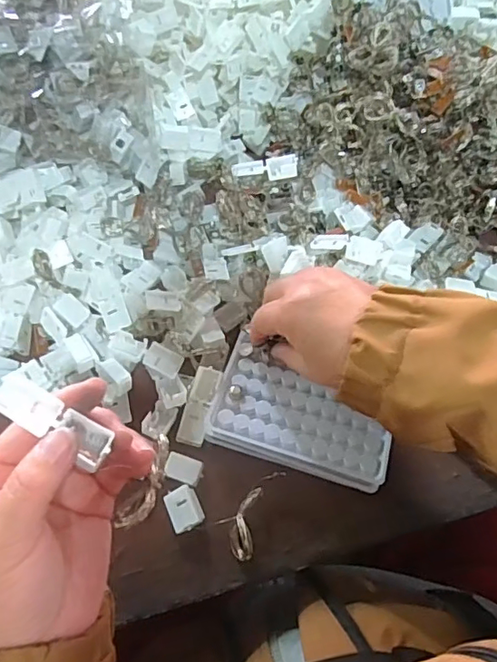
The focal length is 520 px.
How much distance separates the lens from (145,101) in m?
0.507

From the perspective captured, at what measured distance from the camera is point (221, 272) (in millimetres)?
434

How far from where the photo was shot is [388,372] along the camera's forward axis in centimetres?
30.1

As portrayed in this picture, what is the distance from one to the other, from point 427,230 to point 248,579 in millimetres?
314

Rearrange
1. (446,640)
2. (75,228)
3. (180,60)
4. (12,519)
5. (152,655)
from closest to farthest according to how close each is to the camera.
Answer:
(12,519) → (446,640) → (152,655) → (75,228) → (180,60)

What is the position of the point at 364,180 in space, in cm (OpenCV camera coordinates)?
(10.0, -13.1, 45.4)

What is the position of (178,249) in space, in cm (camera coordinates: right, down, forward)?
(-6.1, -7.1, 45.8)

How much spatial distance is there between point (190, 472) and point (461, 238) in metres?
0.302

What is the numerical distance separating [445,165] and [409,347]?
251 mm

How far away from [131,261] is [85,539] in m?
0.247

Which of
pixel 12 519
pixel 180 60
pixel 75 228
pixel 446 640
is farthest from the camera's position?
pixel 180 60

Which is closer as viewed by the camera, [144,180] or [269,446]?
[269,446]

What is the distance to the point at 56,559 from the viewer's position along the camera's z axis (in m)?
0.235

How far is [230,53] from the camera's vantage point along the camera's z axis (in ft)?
1.649

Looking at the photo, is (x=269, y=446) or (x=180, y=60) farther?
(x=180, y=60)

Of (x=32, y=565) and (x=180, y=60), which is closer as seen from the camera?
(x=32, y=565)

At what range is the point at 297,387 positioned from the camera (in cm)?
39.8

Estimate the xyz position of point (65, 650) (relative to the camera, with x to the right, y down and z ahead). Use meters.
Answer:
(-0.083, 0.145, 0.238)

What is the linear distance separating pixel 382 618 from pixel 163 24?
55.3cm

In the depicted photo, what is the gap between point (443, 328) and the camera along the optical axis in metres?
0.293

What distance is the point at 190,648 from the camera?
392 mm

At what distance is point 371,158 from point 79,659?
42.1cm

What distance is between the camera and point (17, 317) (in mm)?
409
